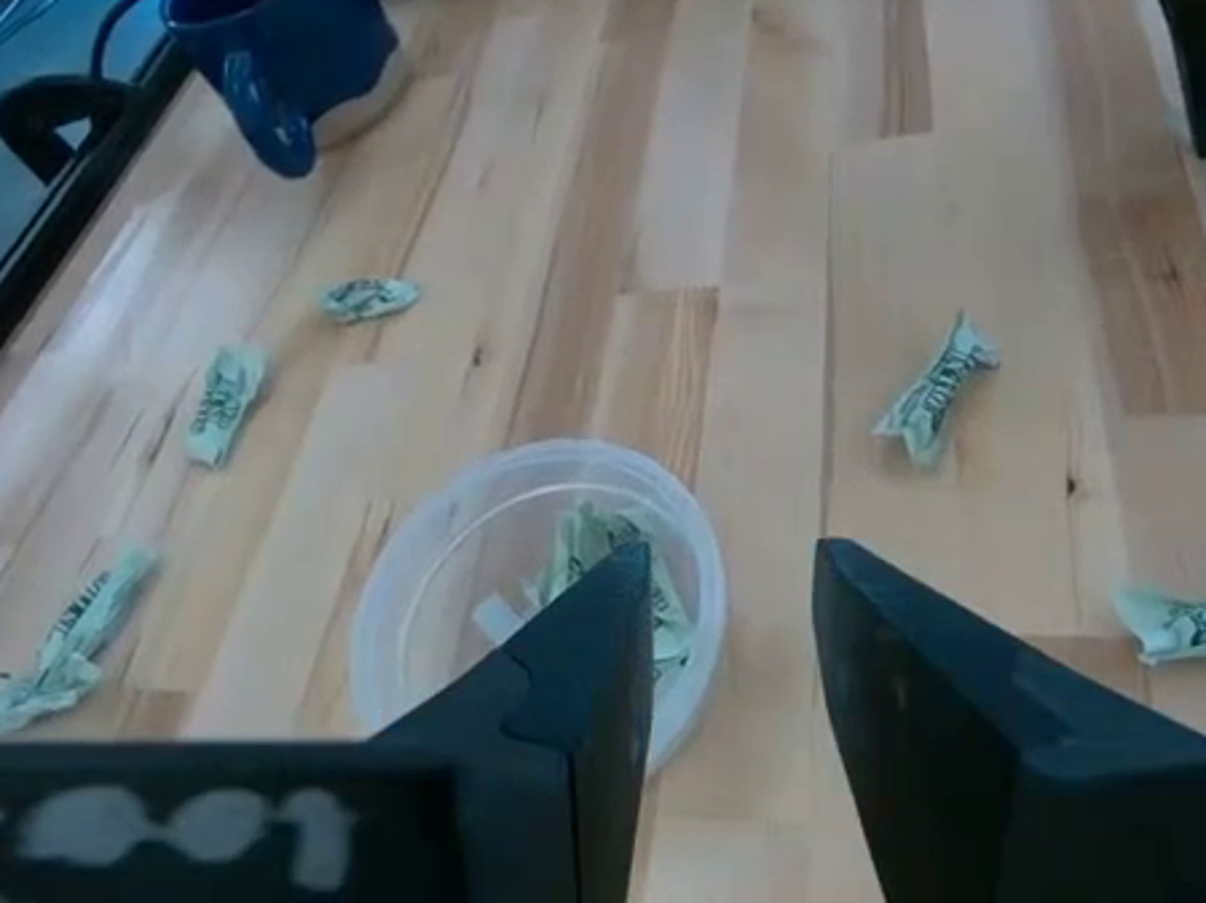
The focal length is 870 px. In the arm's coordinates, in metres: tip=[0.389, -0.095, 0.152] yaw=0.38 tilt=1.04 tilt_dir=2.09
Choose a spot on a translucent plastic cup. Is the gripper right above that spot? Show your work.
Translucent plastic cup: pixel (462, 556)
Going straight down, the gripper lands at: (834, 865)
Error right in the picture ≈ -0.103 m
Error up in the picture ≈ 0.085 m
Picture right, in the arm's axes = (cos(yaw), sin(yaw)) = (cos(0.38), sin(0.38)) = (0.929, 0.371)
Picture up, in the arm's axes = (-sin(yaw), cos(yaw)) = (-0.371, 0.929)
Move = error right × picture right + error up × picture up = -0.103 × (0.929, 0.371) + 0.085 × (-0.371, 0.929) = (-0.127, 0.041) m
Goal = tip + move = (0.389, -0.095) + (-0.127, 0.041) = (0.262, -0.054) m
Length of the move = √((-0.127)² + 0.041²) = 0.133 m
Lined up (within 0.02 m)? 0.133 ≥ 0.02, so no
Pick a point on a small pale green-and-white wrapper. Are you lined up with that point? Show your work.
Small pale green-and-white wrapper: pixel (1188, 631)
Going straight down, the gripper lands at: (834, 865)
Error right in the picture ≈ 0.099 m
Error up in the picture ≈ 0.048 m
Picture right, in the arm's axes = (cos(yaw), sin(yaw)) = (cos(0.38), sin(0.38)) = (0.929, 0.371)
Picture up, in the arm's axes = (-sin(yaw), cos(yaw)) = (-0.371, 0.929)
Move = error right × picture right + error up × picture up = 0.099 × (0.929, 0.371) + 0.048 × (-0.371, 0.929) = (0.074, 0.081) m
Goal = tip + move = (0.389, -0.095) + (0.074, 0.081) = (0.463, -0.014) m
Length of the move = √(0.074² + 0.081²) = 0.110 m
Lined up (within 0.02 m)? 0.110 ≥ 0.02, so no
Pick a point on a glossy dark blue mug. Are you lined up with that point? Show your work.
Glossy dark blue mug: pixel (272, 9)
Going straight down, the gripper lands at: (834, 865)
Error right in the picture ≈ -0.227 m
Error up in the picture ≈ 0.379 m
Picture right, in the arm's axes = (cos(yaw), sin(yaw)) = (cos(0.38), sin(0.38)) = (0.929, 0.371)
Picture up, in the arm's axes = (-sin(yaw), cos(yaw)) = (-0.371, 0.929)
Move = error right × picture right + error up × picture up = -0.227 × (0.929, 0.371) + 0.379 × (-0.371, 0.929) = (-0.351, 0.268) m
Goal = tip + move = (0.389, -0.095) + (-0.351, 0.268) = (0.038, 0.173) m
Length of the move = √((-0.351)² + 0.268²) = 0.442 m
Lined up (within 0.02 m)? 0.442 ≥ 0.02, so no
